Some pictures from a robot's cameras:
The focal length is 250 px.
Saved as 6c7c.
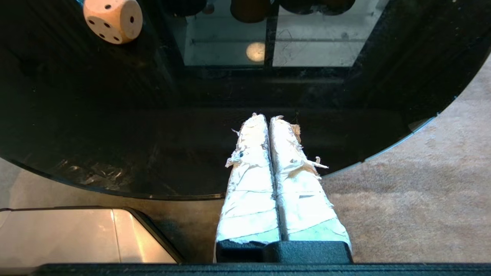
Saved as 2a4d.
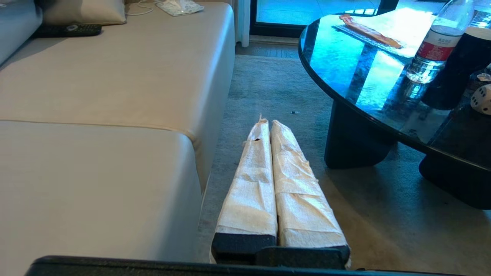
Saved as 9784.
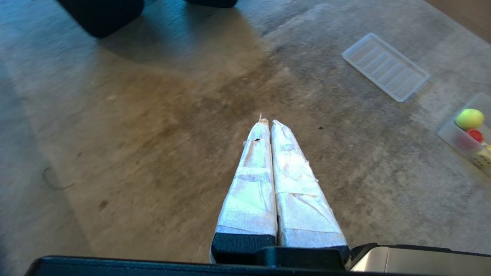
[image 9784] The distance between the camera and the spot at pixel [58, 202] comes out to 0.660 m.
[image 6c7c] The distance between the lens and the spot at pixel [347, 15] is 0.340 m.
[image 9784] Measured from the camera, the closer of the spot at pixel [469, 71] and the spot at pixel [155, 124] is the spot at pixel [155, 124].
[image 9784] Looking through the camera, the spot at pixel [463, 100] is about 0.848 m away.
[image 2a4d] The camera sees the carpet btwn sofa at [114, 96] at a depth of 0.548 m.
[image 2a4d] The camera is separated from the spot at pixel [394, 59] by 0.700 m.
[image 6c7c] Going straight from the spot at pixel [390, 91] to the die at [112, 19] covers 0.342 m.
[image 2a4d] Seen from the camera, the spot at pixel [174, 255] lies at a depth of 0.388 m.
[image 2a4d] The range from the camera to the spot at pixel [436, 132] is 0.480 m.
